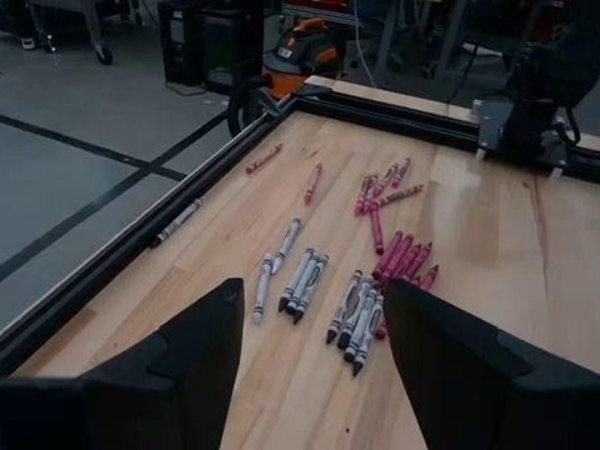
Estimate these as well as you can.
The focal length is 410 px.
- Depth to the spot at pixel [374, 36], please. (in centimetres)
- 335.0 centimetres
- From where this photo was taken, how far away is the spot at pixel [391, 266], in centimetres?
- 40.7 centimetres
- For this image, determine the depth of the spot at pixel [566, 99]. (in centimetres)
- 54.5 centimetres
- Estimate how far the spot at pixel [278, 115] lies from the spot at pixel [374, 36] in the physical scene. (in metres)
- 3.101 metres
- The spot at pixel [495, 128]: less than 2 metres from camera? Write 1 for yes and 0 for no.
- 1
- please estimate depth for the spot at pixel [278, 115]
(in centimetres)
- 64.4 centimetres
